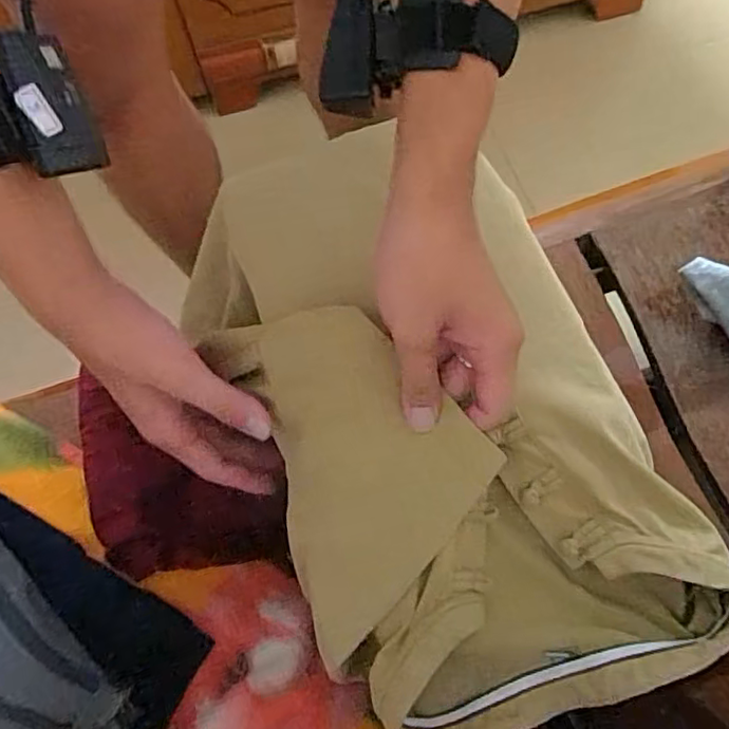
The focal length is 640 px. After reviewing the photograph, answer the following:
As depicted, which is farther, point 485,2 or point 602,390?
point 602,390

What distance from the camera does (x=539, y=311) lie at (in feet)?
1.38

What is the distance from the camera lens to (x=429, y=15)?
1.013 feet

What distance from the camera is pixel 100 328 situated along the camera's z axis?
39.0 cm

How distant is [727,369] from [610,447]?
0.38 meters

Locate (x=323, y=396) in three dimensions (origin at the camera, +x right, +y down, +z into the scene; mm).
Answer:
(-24, 20, 399)

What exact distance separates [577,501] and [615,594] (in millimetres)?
62

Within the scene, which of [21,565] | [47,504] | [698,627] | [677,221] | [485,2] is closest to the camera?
[485,2]

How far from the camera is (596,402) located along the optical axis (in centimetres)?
40.0

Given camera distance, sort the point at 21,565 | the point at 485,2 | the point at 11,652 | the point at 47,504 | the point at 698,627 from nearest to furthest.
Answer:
the point at 485,2, the point at 698,627, the point at 11,652, the point at 21,565, the point at 47,504

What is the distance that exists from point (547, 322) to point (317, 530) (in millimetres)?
202

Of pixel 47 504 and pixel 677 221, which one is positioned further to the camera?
pixel 677 221

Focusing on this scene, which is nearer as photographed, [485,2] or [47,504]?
[485,2]

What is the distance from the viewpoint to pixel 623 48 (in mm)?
1862

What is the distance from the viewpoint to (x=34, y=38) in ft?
1.14

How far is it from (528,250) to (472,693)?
0.29m

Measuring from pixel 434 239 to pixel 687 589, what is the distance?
27.0 cm

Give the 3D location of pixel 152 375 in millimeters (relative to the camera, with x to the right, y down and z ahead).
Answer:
(-124, 7, 389)

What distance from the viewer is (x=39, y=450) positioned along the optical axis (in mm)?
595

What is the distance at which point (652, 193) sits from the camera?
735 millimetres

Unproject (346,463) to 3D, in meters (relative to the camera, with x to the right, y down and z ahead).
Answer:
(-0.011, 0.061, 0.398)

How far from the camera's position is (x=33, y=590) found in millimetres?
479

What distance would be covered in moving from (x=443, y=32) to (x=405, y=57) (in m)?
0.02
